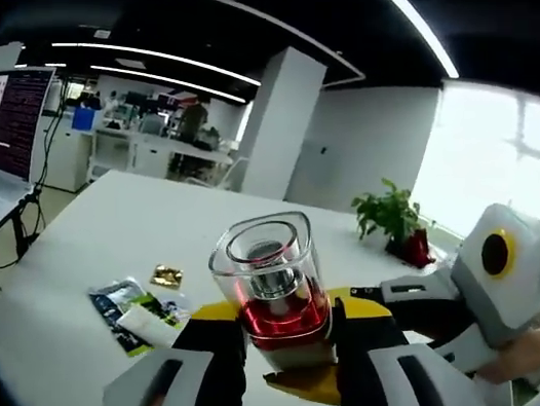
From the camera's point of view, which is nearer: the spot at pixel (201, 145) or the small gold foil packet located at (167, 277)?
the small gold foil packet located at (167, 277)
closer to camera: the red pot located at (419, 249) or the white tube located at (149, 325)?
the white tube
What distance is the spot at pixel (324, 248) from the camera at in inches?
33.7 inches
What's the depth of the spot at pixel (458, 138) in this frame in inches?
67.5 inches
Is the camera more than 6 inches away from the spot at pixel (168, 299)? Write 1 for yes and 0 for no.
1
What's the depth to the spot at pixel (316, 179) in inches?
146.0 inches
